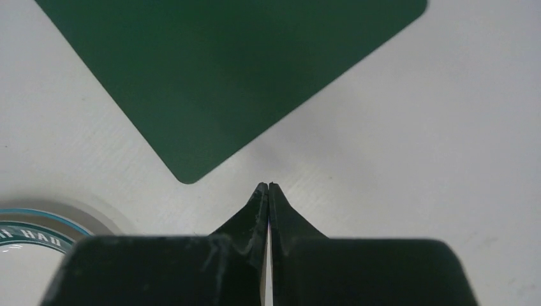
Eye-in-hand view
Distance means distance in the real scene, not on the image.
Measured point to point, pixel [431, 162] and pixel [447, 161] are 17 mm apart.
Pixel [258, 102] lies at roughly 265 mm from the camera.
The range from the camera to pixel [431, 162] is 277 mm.
The camera sees pixel [235, 116] at a depth of 266 mm.
A string stretched from pixel [411, 13] to pixel [235, 116] would measure 196 mm.
Pixel [447, 161] appears at a camera distance of 277 mm.
